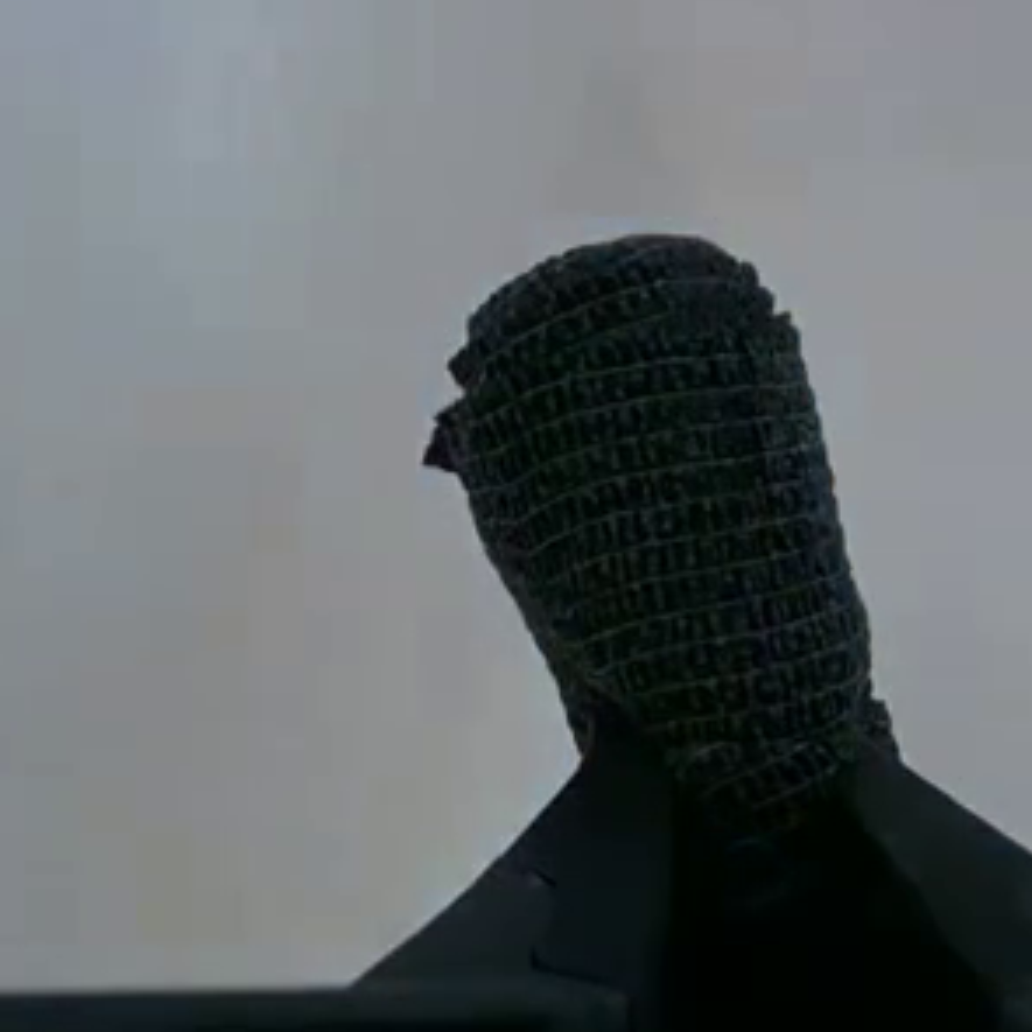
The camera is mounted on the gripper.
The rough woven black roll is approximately 3.1 centimetres in width.
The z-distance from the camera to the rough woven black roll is 9.8 centimetres.
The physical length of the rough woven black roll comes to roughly 5.2 centimetres.
